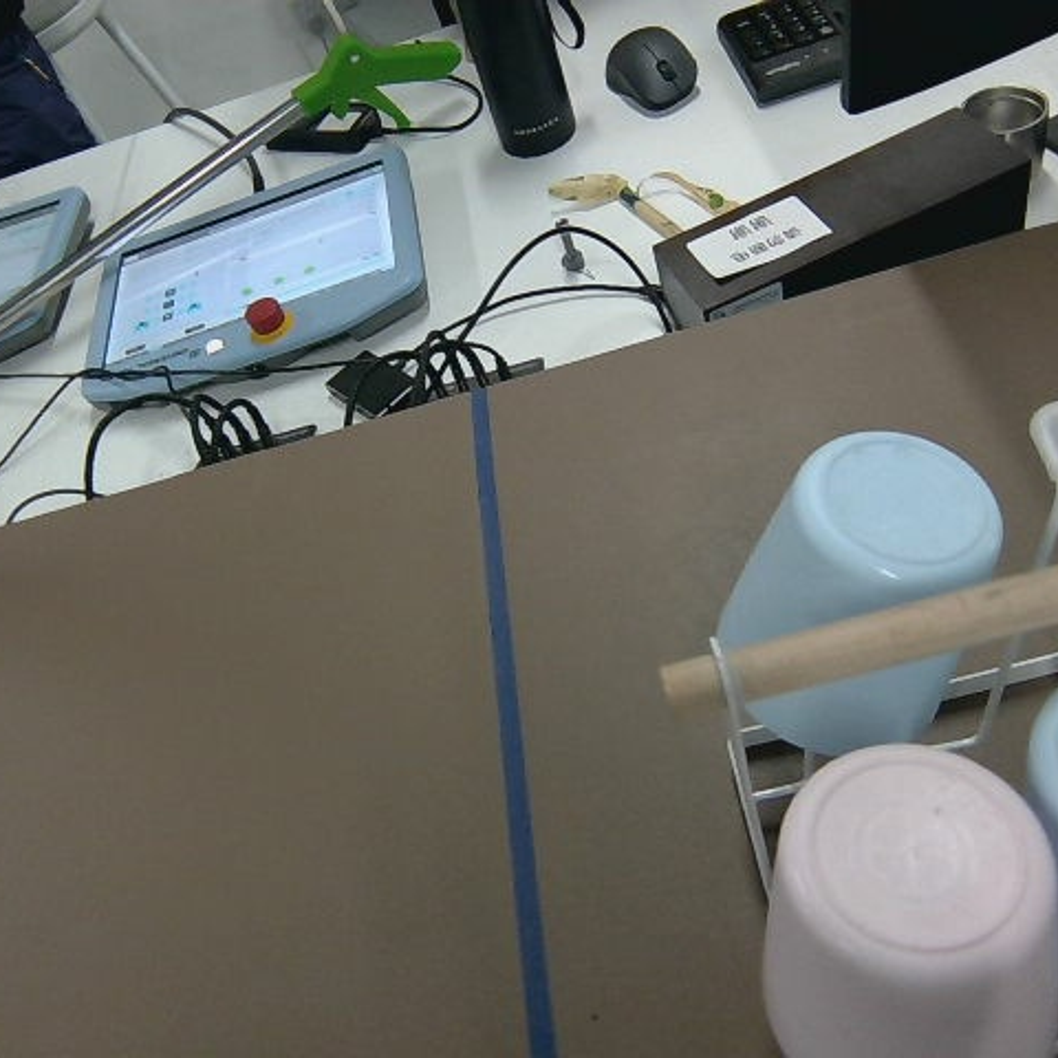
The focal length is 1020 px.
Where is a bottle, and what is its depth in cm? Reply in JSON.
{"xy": [512, 38], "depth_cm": 82.9}
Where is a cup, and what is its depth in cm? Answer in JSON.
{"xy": [913, 902], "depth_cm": 21.3}
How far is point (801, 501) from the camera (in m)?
0.28
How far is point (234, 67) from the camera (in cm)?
231.0
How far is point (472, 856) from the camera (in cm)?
42.0
